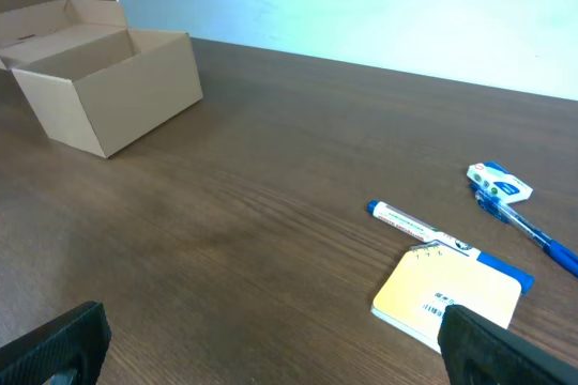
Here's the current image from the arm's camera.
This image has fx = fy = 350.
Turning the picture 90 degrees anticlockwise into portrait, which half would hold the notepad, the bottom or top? top
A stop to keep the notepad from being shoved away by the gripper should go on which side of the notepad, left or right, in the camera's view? right
